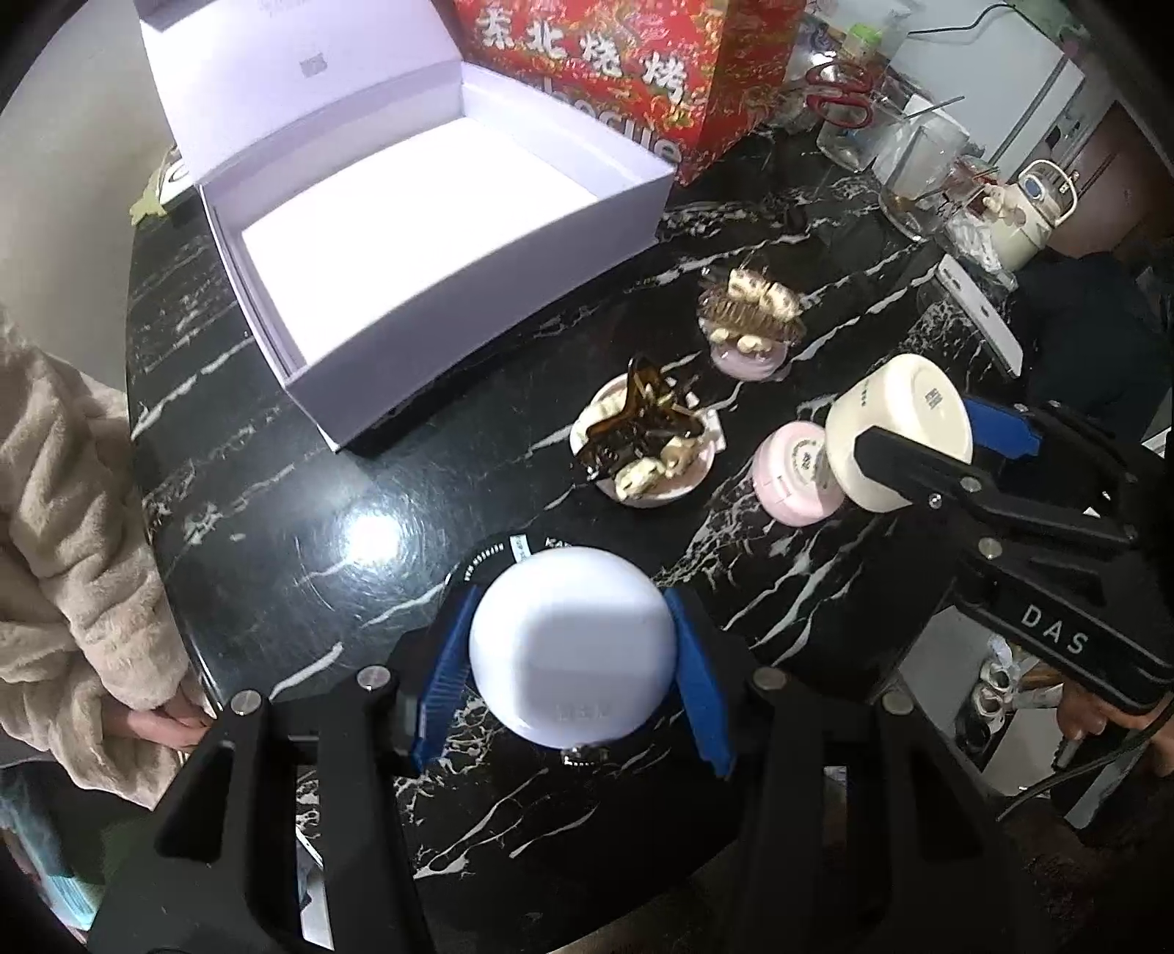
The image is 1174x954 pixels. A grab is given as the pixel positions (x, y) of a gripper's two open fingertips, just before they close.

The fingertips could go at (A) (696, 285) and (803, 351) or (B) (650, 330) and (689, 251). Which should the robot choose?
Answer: A

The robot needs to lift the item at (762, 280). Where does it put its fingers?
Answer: [[675, 280], [814, 365]]

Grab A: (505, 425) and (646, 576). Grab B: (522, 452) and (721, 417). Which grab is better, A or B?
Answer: B

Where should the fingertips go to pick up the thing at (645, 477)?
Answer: [[631, 352], [673, 545]]

